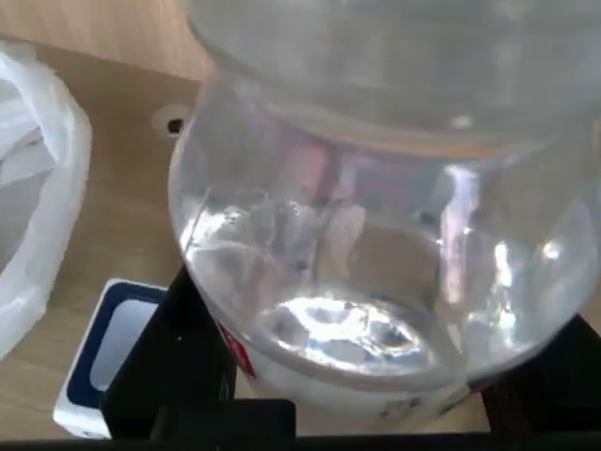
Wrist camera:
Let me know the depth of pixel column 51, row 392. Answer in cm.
32.9
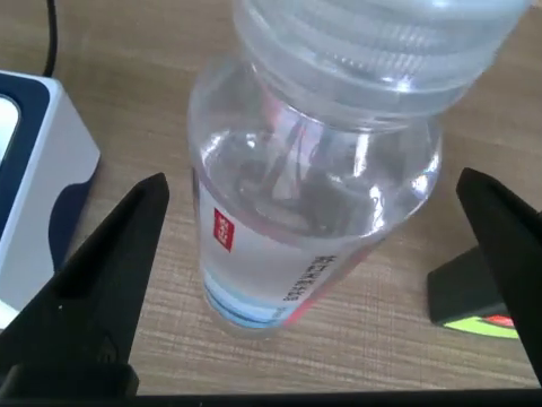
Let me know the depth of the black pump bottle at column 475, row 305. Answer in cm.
18.6
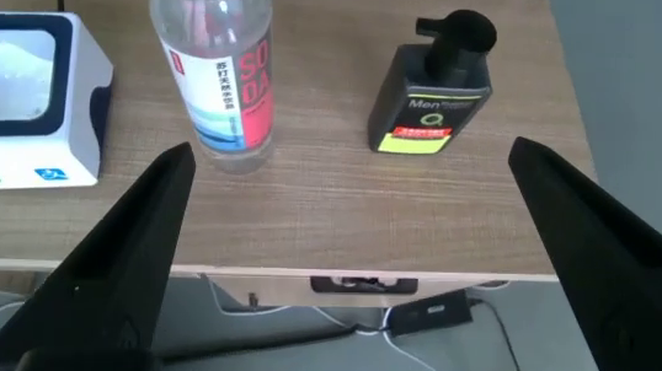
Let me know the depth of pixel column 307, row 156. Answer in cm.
33.8
